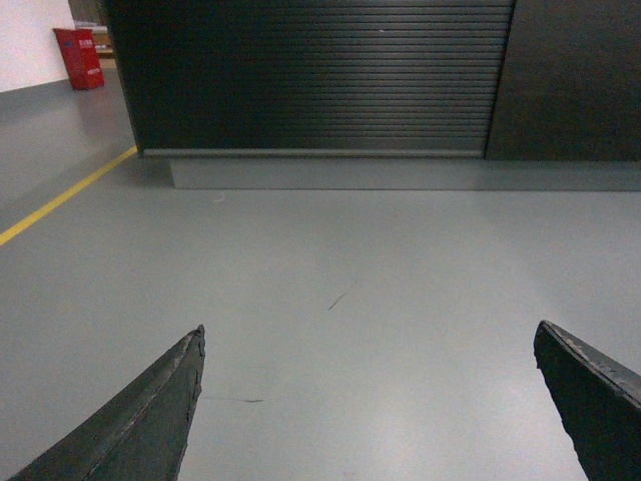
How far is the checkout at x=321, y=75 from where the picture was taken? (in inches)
54.7 inches
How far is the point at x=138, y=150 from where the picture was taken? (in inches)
60.3 inches
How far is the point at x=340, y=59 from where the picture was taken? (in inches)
53.7 inches
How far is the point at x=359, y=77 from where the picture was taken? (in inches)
54.8 inches
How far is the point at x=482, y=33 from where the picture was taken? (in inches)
51.8 inches
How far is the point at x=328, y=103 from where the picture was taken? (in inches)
56.5 inches
